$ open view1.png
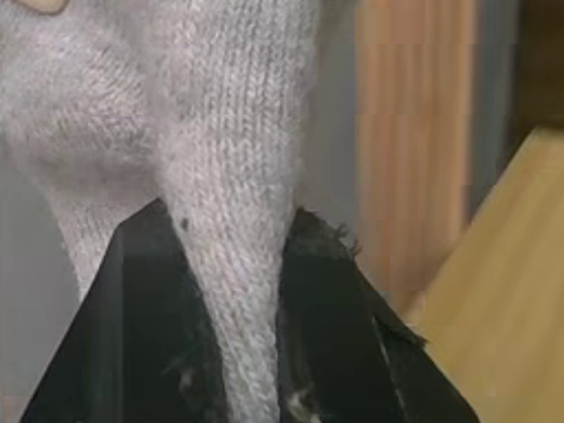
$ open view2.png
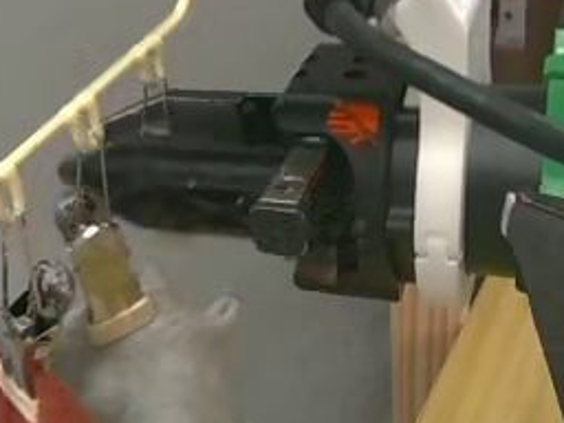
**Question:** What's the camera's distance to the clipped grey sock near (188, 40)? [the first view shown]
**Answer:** 78 millimetres

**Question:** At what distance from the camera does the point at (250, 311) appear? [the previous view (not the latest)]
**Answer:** 71 millimetres

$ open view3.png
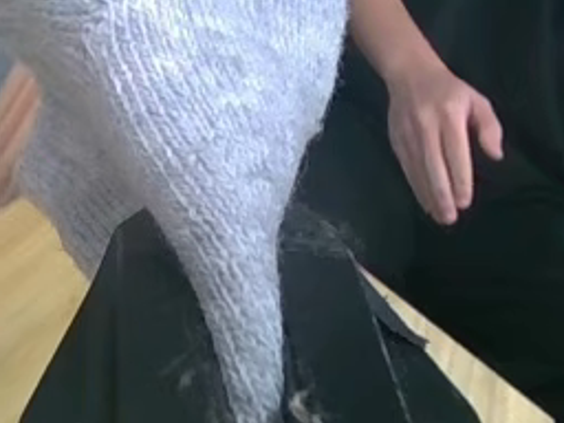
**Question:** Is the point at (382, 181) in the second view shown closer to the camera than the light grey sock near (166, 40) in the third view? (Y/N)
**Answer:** N

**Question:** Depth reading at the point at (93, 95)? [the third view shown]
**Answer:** 75 millimetres

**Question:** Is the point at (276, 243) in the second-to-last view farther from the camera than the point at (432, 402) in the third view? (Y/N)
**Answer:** Y

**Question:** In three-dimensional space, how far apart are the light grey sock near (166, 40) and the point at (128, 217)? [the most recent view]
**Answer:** 18 millimetres

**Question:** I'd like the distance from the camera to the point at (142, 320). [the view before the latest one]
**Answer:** 222 millimetres

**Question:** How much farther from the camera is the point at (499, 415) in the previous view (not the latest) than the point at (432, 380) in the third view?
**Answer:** 394 millimetres

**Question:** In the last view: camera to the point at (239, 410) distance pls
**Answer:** 67 millimetres

